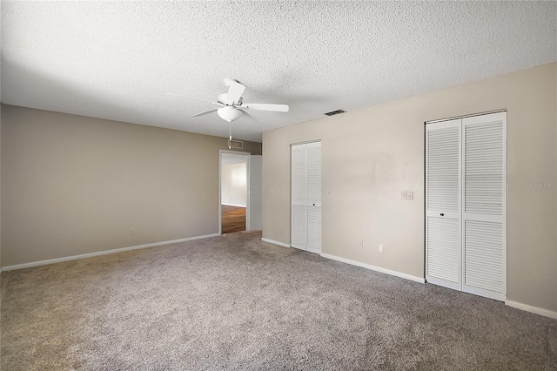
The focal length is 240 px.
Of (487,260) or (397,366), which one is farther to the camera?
(487,260)

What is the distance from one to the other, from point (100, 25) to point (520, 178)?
4.01m

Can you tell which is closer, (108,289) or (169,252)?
(108,289)

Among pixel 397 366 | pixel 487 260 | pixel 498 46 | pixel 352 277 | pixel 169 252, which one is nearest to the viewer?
pixel 397 366

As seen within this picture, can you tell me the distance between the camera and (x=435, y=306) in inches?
98.6

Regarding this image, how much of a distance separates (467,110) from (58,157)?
5.94 meters

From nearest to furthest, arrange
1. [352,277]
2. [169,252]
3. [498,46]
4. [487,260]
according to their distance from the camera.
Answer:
1. [498,46]
2. [487,260]
3. [352,277]
4. [169,252]

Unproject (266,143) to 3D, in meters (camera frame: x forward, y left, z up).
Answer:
(5.32, 0.26, 0.95)

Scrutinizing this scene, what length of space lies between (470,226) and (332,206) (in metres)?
1.88

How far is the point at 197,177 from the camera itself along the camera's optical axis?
554 cm

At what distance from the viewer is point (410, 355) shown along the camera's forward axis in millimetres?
1775

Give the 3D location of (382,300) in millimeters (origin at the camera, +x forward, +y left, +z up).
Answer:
(2611, -1146, -1270)

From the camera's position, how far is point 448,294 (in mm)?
2758

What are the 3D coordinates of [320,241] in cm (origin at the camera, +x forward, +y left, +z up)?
(435, -77, -103)

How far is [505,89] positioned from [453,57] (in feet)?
2.81

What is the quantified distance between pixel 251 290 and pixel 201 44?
103 inches

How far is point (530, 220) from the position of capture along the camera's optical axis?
2.37 meters

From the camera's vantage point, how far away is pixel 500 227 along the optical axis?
8.47 feet

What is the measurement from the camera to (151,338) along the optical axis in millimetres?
1968

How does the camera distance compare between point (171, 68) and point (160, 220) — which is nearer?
point (171, 68)

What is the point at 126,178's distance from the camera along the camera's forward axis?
4.58 m

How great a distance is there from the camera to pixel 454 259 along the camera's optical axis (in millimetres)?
2895

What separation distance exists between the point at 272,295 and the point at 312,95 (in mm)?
2558
